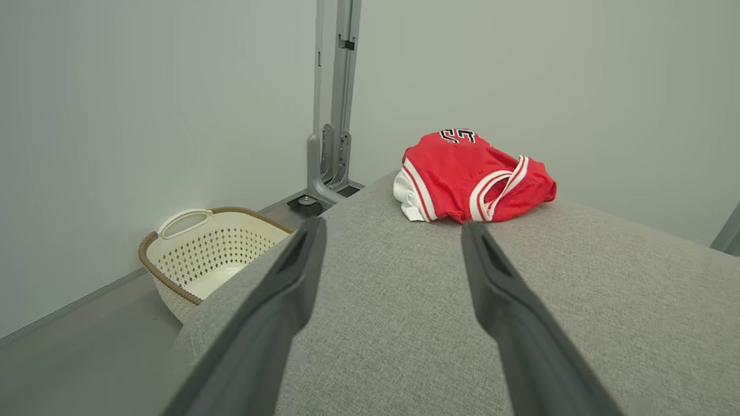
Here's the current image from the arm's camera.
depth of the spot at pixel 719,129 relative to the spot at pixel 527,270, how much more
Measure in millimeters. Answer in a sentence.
Relative to the spot at pixel 527,270, the spot at pixel 719,129 is further back by 260 mm.
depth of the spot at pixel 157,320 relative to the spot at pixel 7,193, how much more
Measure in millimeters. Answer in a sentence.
Relative to the spot at pixel 7,193, the spot at pixel 157,320 is further back by 125 mm.
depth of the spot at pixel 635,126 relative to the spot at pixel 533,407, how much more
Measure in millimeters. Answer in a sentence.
Relative to the spot at pixel 533,407, the spot at pixel 635,126 is further back by 563 mm.
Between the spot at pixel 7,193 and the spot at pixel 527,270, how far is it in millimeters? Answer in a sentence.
Measured in 3D, the distance from the spot at pixel 527,270 to the spot at pixel 7,193 is 624 mm.
